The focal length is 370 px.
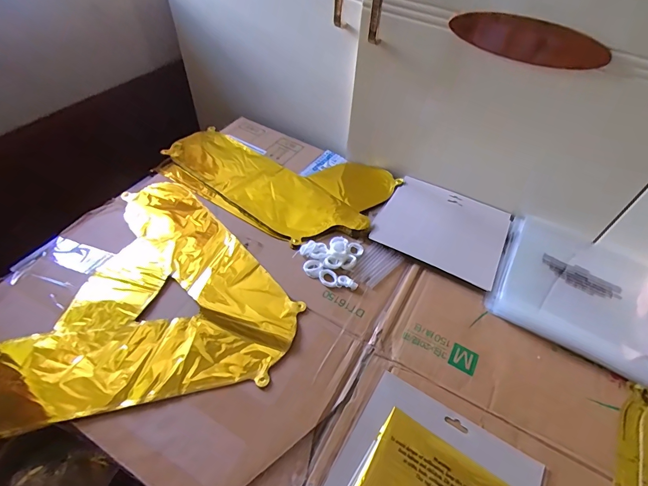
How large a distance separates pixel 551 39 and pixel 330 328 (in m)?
0.464

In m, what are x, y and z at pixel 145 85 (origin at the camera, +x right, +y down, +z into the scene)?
(-0.469, -0.414, 0.983)

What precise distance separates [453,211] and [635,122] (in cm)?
30.4

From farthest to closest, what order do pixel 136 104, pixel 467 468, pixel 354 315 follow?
pixel 136 104 > pixel 354 315 > pixel 467 468

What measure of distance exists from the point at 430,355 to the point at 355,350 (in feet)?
0.320

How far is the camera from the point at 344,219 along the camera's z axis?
23.59 inches

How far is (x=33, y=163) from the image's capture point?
85.9 cm

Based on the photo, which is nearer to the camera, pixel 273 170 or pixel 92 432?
pixel 92 432

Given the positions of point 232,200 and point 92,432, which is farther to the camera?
point 232,200

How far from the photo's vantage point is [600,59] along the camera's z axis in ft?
1.411

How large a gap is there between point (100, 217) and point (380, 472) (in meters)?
0.546

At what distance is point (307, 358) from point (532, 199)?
48.4 cm

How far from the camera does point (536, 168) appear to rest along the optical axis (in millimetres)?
626

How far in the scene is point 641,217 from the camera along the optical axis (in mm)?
590

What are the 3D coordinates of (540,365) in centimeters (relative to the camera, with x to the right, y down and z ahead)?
(28.3, 15.9, 46.6)

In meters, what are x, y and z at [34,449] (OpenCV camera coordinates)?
(-0.631, 0.450, 0.818)

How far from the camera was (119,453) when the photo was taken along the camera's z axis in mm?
387

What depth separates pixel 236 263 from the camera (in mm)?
542

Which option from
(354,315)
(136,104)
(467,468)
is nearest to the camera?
(467,468)

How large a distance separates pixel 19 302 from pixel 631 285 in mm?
884

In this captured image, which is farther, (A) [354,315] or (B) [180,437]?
(A) [354,315]

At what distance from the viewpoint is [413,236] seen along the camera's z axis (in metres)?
0.592

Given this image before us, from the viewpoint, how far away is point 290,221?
60.0 centimetres
